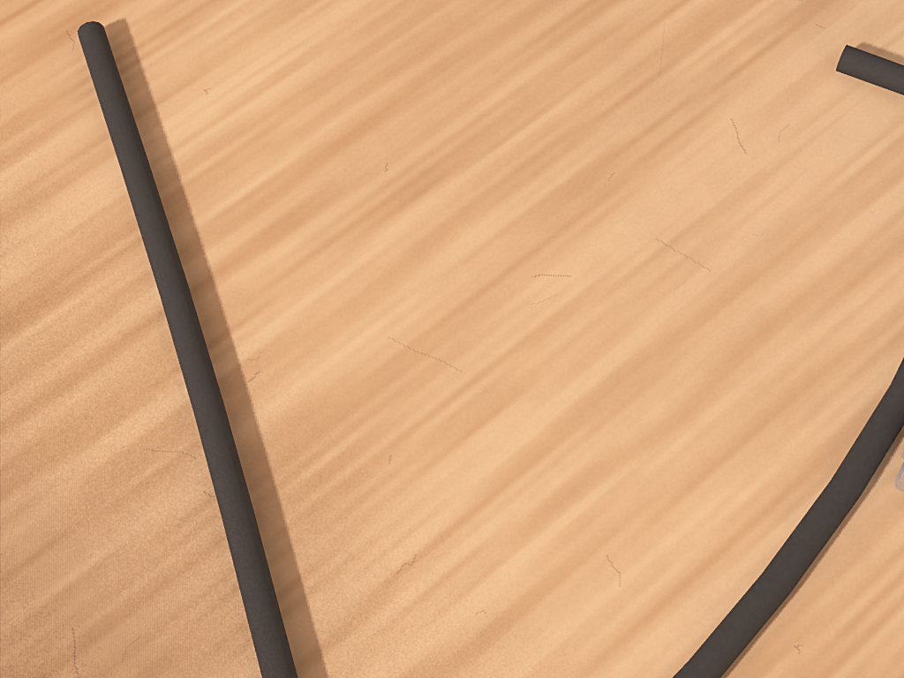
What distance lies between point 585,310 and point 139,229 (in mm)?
101

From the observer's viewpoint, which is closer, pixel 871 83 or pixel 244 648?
pixel 244 648

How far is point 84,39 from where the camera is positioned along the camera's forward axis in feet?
1.25

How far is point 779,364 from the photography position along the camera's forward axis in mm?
340

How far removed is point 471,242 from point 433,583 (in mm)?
82

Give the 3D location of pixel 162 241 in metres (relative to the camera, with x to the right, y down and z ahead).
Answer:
(-0.064, -0.022, 0.351)

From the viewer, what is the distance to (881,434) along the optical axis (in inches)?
12.75

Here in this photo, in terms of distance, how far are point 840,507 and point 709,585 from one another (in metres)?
0.03

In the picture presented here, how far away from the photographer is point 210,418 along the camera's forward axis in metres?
0.33

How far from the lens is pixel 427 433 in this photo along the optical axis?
1.091 ft

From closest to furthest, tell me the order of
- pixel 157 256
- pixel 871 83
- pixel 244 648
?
pixel 244 648 → pixel 157 256 → pixel 871 83

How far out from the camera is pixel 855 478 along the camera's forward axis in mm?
319

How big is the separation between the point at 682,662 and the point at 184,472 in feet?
0.35

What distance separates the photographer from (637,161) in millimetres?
369

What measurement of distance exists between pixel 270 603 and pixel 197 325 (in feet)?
0.22

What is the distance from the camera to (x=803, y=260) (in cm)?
35.4

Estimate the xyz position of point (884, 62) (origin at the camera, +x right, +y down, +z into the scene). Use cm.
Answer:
(10.2, -6.5, 37.5)

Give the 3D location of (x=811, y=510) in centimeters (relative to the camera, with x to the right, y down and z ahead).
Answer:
(7.2, 3.4, 31.7)

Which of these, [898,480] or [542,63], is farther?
[542,63]

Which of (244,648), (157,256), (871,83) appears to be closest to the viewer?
(244,648)

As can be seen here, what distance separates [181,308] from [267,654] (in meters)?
0.08

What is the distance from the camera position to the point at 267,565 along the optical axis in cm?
31.3
